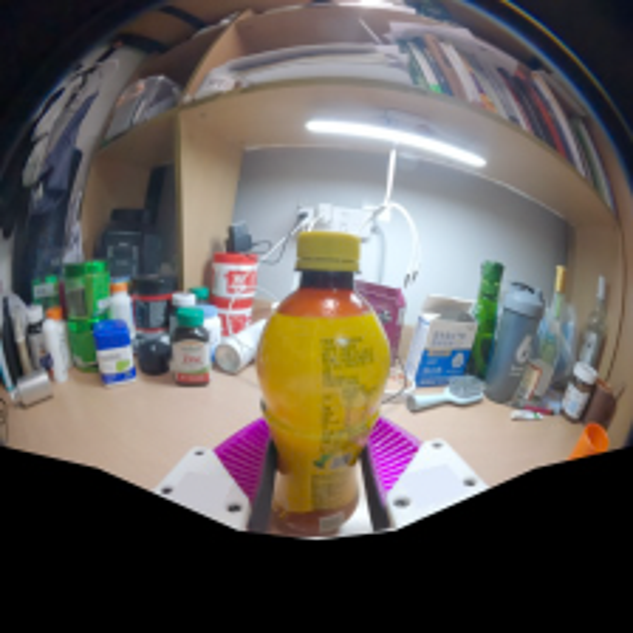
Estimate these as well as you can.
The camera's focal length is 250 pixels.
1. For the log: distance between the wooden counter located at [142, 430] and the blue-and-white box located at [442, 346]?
Around 46.5 cm.
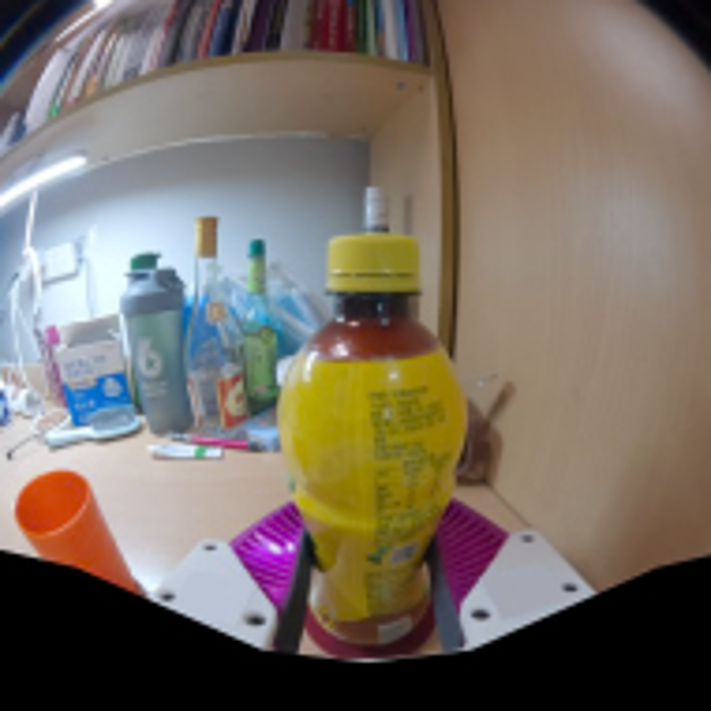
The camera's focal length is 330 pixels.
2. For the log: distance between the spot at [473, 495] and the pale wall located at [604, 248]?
Around 24.9 cm.
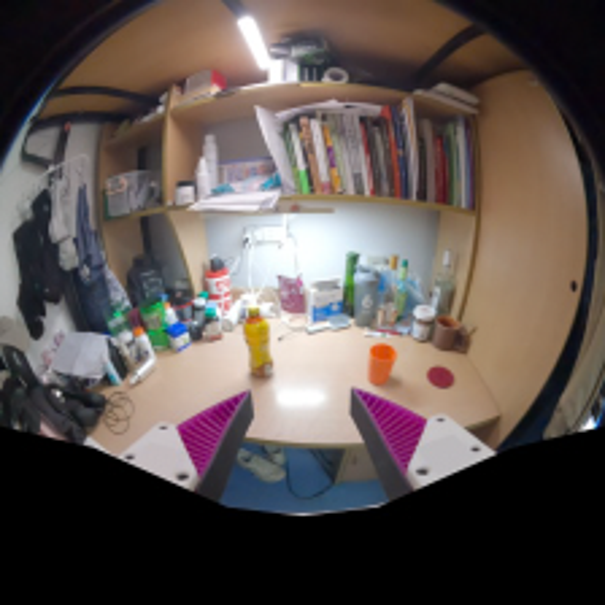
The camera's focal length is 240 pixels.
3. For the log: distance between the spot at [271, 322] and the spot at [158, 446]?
Around 84.1 cm.
